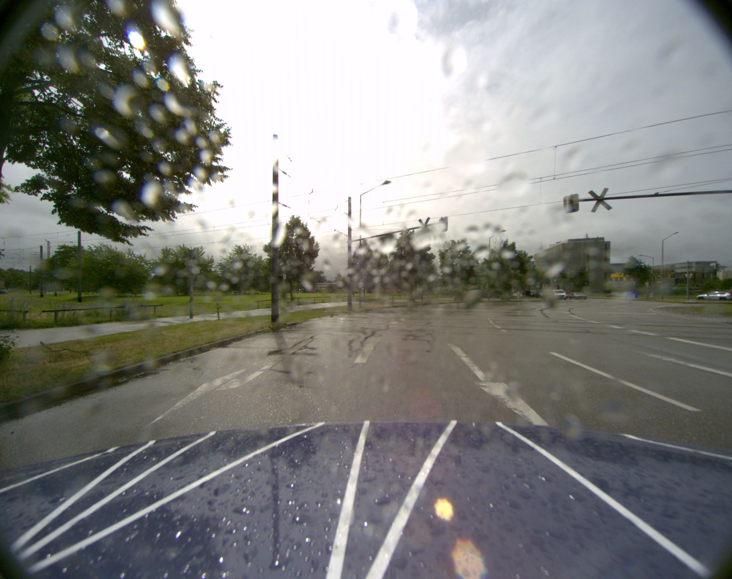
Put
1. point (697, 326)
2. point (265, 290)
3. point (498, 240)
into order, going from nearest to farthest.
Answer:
point (697, 326) → point (498, 240) → point (265, 290)

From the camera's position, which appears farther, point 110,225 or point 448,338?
point 448,338

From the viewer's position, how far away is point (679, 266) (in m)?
31.7

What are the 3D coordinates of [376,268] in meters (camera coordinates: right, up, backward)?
(1.34, 3.57, -38.27)

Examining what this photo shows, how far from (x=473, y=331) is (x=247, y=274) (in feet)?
156

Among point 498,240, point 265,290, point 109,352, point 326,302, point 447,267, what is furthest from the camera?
point 265,290

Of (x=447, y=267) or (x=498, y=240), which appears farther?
(x=498, y=240)

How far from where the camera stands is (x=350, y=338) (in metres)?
8.96

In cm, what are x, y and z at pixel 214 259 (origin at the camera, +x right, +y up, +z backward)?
(-3011, 649, -5061)

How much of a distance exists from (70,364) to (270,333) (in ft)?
17.0

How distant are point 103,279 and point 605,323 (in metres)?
59.0

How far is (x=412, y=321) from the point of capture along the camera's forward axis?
13347 millimetres

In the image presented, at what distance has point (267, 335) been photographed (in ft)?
31.6

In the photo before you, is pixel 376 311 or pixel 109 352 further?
pixel 376 311

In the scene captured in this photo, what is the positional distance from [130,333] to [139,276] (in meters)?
43.2

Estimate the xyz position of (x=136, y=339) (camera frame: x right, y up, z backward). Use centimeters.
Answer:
(-758, -156, -844)

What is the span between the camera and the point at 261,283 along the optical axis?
50.1 metres

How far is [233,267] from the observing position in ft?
158

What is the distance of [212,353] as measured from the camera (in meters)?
6.98

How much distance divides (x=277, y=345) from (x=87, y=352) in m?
4.81

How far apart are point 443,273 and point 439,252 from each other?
349cm

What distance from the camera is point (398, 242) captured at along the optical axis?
1251 inches

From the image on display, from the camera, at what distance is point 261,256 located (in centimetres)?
5186
